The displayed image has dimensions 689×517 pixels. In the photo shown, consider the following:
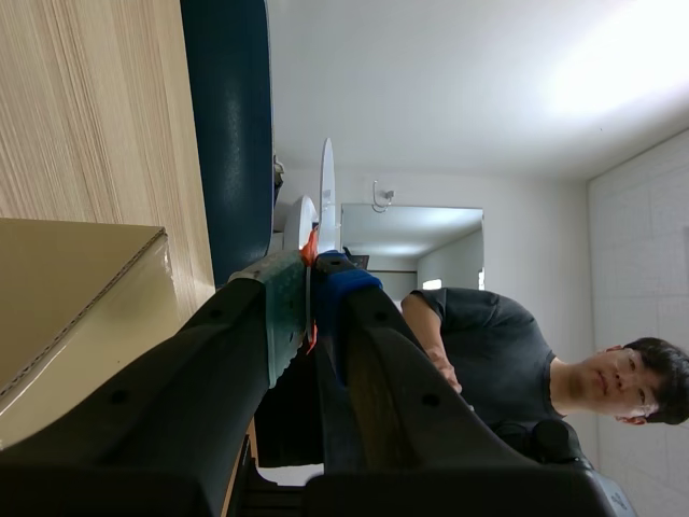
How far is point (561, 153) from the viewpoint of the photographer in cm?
216.3

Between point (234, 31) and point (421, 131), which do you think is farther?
point (421, 131)

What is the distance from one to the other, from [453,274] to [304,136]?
1.463 metres

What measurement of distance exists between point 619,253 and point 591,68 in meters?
1.169

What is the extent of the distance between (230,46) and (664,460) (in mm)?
2435

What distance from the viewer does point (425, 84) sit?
161.0 centimetres

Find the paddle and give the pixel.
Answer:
[325,193]

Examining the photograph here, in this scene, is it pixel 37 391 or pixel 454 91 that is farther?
pixel 454 91

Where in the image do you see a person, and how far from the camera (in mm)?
(538,361), 1059 mm

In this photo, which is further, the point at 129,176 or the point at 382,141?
the point at 382,141

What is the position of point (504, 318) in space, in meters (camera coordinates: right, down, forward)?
(0.388, 0.157, 1.063)

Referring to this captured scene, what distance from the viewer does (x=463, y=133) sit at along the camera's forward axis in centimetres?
199.9

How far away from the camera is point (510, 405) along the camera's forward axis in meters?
1.051

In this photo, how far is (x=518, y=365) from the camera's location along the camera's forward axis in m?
1.052

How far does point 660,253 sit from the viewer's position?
1.957 m

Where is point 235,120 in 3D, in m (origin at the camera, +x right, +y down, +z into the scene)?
(-0.148, -0.174, 0.537)

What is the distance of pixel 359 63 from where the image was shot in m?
1.492

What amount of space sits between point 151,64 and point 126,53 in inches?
1.73

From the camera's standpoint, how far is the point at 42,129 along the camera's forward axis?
238mm
